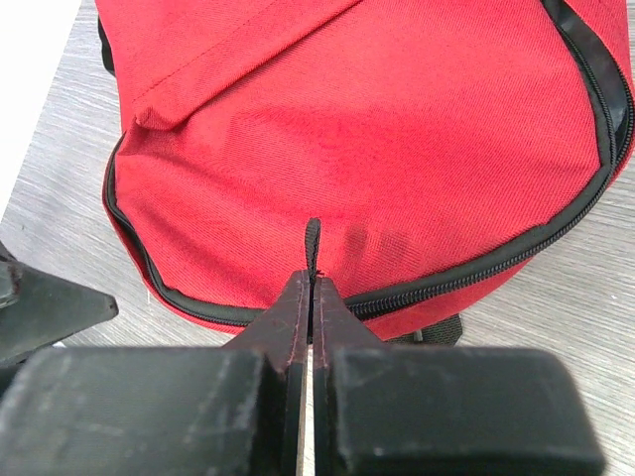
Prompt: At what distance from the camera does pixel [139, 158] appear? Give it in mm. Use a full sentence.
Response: Relative to the camera, pixel [139, 158] sits at a depth of 256 millimeters.

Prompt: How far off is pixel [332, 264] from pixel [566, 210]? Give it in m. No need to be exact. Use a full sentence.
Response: The vector from pixel [566, 210] to pixel [332, 264] has a length of 0.11 meters.

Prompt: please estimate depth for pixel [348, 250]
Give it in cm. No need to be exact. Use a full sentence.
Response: Pixel [348, 250] has a depth from the camera of 19 centimeters.

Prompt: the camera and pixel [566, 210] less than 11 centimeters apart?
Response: no

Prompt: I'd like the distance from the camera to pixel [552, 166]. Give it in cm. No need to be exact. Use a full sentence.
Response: The z-distance from the camera to pixel [552, 166] is 17 centimeters.

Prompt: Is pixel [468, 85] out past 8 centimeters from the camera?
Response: yes

